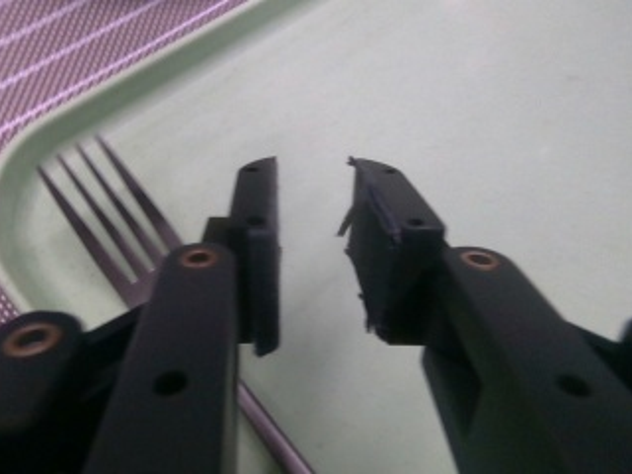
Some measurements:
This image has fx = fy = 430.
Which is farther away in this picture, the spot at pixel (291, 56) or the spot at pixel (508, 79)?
The spot at pixel (508, 79), by depth.
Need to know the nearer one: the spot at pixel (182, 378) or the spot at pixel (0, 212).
It looks like the spot at pixel (182, 378) is nearer.
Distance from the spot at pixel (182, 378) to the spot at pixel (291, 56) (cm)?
Roughly 12.9 centimeters.
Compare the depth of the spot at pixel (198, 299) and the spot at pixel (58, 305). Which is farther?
The spot at pixel (58, 305) is further away.
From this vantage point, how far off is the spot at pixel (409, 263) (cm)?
8.4 centimeters or so.
